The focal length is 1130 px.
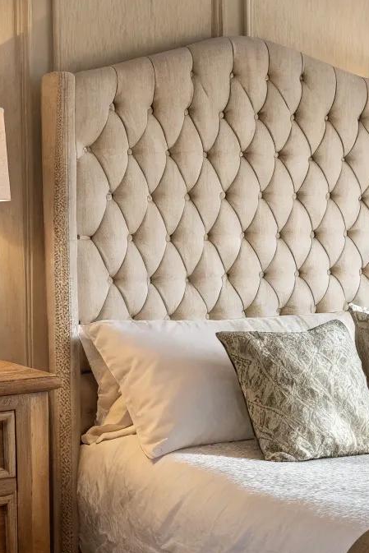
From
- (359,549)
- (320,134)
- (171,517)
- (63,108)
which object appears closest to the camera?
(359,549)

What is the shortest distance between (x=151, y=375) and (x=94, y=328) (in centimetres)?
29

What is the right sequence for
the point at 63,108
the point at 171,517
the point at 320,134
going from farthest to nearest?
the point at 320,134 → the point at 63,108 → the point at 171,517

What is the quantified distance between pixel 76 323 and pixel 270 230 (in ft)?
2.63

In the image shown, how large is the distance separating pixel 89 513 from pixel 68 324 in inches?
21.9

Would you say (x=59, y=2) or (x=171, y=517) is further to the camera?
(x=59, y=2)

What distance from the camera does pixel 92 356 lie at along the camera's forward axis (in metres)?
3.36

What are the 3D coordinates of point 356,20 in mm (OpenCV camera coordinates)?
(621, -927, 4169)

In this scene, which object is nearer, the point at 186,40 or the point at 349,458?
the point at 349,458

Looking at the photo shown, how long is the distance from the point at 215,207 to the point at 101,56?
60 cm

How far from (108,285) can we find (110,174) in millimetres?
339

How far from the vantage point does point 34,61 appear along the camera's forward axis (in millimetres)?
3486

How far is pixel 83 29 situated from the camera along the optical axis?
3.57m

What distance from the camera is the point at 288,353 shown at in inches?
122

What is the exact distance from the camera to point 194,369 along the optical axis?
125 inches

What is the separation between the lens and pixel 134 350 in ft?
10.6

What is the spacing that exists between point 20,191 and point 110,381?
2.14ft

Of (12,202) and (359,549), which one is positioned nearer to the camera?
(359,549)

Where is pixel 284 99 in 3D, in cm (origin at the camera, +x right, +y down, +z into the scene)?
(34, -59, 384)

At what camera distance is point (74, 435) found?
3359 mm

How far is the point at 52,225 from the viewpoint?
3392 millimetres

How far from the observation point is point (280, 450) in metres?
2.93

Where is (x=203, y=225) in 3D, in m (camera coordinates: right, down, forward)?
(0.06, -0.16, 3.66)
